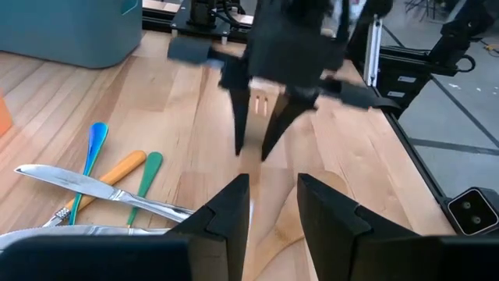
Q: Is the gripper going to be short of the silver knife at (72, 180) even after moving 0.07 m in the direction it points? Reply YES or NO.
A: YES
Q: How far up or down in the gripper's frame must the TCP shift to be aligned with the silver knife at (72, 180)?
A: down: 2.6 in
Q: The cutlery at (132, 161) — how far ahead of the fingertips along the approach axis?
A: 6.7 in
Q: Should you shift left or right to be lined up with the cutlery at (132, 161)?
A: left
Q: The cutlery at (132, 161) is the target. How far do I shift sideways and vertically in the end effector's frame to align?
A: left: 5.8 in and down: 2.5 in
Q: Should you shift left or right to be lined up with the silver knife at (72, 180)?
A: left
